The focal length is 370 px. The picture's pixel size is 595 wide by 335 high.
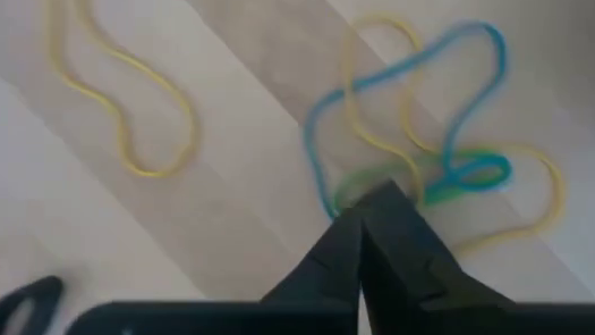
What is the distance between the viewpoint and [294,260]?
0.18m

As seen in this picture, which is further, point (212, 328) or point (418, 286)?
point (418, 286)

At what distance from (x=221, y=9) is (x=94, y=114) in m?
0.08

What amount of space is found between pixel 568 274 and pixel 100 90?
0.24 m

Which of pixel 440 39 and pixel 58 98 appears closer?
pixel 440 39

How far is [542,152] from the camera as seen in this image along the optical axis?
16.2 centimetres

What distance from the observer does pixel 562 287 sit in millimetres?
166

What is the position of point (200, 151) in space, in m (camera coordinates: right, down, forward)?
(-0.046, -0.008, 0.178)

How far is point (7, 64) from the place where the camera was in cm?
18.4

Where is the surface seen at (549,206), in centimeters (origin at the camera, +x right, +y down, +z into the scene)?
(11.5, 1.8, 16.3)

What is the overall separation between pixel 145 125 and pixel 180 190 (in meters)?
0.04

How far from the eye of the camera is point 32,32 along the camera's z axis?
0.18 meters

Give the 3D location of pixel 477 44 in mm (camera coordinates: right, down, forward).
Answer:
(80, -55, 161)

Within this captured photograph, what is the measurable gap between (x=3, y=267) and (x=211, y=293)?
108mm

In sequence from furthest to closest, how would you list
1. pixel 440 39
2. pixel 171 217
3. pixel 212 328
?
pixel 171 217, pixel 440 39, pixel 212 328

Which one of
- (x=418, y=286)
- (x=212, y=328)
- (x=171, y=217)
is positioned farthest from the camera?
(x=171, y=217)

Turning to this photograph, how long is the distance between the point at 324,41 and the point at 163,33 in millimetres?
75

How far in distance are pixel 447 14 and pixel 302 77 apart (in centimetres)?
7.0

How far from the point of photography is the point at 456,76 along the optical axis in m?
0.16

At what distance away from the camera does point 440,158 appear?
167 mm

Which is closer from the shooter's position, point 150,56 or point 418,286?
point 418,286

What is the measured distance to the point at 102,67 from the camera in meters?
0.18

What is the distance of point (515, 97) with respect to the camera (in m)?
0.16
